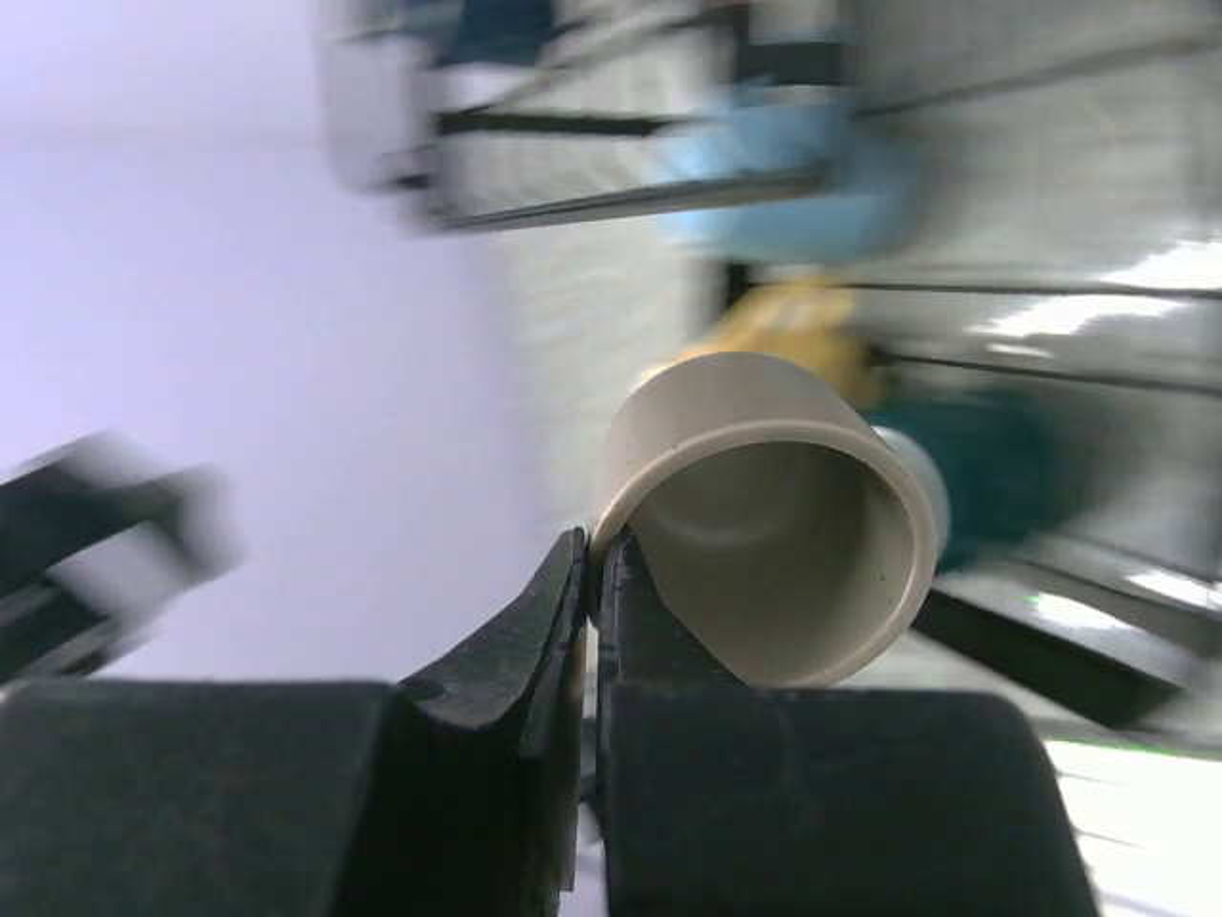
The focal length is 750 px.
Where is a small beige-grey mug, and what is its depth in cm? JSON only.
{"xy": [774, 516], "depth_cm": 18.4}
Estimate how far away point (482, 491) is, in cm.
92.7
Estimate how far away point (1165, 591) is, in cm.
31.6
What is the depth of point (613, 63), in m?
0.639
